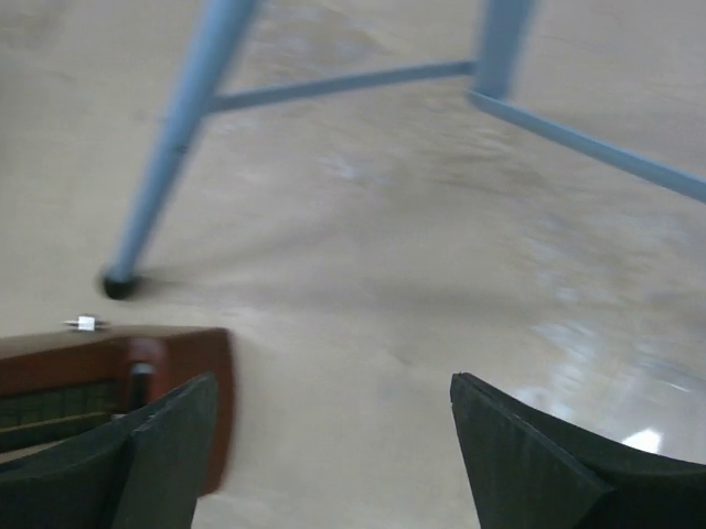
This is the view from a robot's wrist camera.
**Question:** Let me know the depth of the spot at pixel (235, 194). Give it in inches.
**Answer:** Approx. 11.5in

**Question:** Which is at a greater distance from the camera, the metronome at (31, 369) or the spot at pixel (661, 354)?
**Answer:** The spot at pixel (661, 354)

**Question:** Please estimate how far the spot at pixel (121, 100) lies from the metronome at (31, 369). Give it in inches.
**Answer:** Approx. 8.1in

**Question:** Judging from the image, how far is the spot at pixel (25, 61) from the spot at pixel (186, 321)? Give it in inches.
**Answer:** Approx. 8.9in

